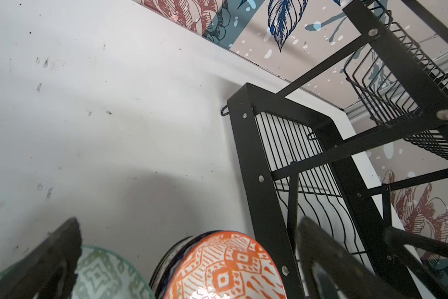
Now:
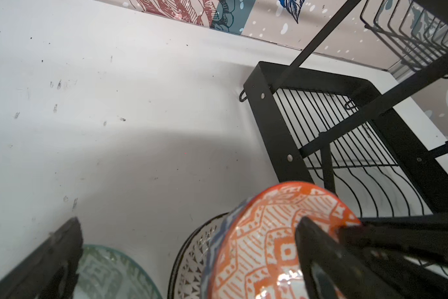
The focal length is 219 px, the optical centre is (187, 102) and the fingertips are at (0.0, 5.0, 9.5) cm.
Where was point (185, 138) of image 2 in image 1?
[166, 142]
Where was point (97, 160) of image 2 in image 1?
[77, 151]
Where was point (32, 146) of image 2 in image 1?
[9, 124]
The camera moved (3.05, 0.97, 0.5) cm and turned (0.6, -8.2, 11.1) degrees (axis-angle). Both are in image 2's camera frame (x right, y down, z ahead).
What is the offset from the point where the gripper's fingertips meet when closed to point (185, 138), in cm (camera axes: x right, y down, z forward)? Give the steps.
Match in image 1: (166, 142)
Lens distortion: small
With the camera's turn undone = (166, 142) rotated by (-0.6, 8.2, -11.1) degrees = (206, 145)
Disparity in x = 206 − 185 = 21 px
Pixels from centre = 206 − 187 = 19 px
Depth = (focal length × move right − pixels from centre × move ahead) ÷ disparity = (219 × 3.05 − 19 × 0.5) ÷ 21 = (667.95 − 9.5) ÷ 21 = 658.45 ÷ 21 = 31.4 cm
Right of the camera ≈ -0.3 cm
Down from the camera ≈ 4.8 cm
Offset = (right, down, depth) − fingertips = (-0.3, 4.8, 31.4) − (0.0, 5.0, 9.5) = (-0.3, -0.2, 21.9) cm
Would the fingertips close on that exact spot? no
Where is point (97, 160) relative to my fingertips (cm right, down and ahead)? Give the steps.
Match in image 1: (77, 151)
Lens distortion: small
With the camera's turn undone = (77, 151) rotated by (-0.6, 8.2, -11.1) degrees = (124, 167)
Disparity in x = 124 − 97 = 27 px
Pixels from centre = 124 − 187 = -63 px
Depth = (focal length × move right − pixels from centre × move ahead) ÷ disparity = (219 × 3.05 − (-63) × 0.5) ÷ 27 = (667.95 − (-31.5)) ÷ 27 = 699.45 ÷ 27 = 25.9 cm
Right of the camera ≈ -10.6 cm
Down from the camera ≈ 6.5 cm
Offset = (right, down, depth) − fingertips = (-10.6, 6.5, 25.9) − (0.0, 5.0, 9.5) = (-10.6, 1.5, 16.4) cm
Would the fingertips close on that exact spot? no
